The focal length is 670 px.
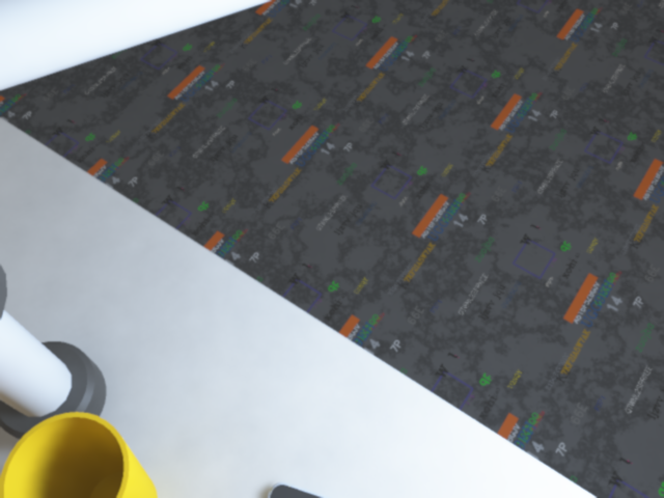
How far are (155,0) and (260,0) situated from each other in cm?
6.6

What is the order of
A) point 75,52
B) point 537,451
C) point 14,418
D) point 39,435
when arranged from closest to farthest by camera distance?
point 75,52
point 39,435
point 14,418
point 537,451

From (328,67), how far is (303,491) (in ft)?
5.185

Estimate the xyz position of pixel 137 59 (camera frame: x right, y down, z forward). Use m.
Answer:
(-0.563, -0.548, 1.933)

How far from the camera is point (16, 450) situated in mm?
393

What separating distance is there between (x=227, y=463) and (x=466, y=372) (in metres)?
1.031

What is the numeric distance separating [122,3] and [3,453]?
35.7 centimetres

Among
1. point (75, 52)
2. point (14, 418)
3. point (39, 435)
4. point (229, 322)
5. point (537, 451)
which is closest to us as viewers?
point (75, 52)

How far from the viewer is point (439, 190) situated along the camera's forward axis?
1.683 meters

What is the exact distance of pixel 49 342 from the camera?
0.508 m

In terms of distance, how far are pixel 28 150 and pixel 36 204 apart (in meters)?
0.066

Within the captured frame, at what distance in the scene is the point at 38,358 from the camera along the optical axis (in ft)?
1.439

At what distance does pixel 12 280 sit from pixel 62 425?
21.2cm

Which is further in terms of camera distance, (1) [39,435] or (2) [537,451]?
(2) [537,451]

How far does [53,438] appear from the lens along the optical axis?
0.414 meters

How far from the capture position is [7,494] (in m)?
0.385

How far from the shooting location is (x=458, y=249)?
5.245 ft

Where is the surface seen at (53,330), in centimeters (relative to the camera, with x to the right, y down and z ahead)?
(-22.9, 6.7, 54.9)

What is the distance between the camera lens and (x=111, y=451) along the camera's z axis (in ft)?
1.485

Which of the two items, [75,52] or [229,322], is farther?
[229,322]

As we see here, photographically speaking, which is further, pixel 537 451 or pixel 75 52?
pixel 537 451

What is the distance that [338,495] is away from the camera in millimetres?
480

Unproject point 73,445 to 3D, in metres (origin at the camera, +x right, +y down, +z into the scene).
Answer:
(-0.168, 0.127, 0.433)
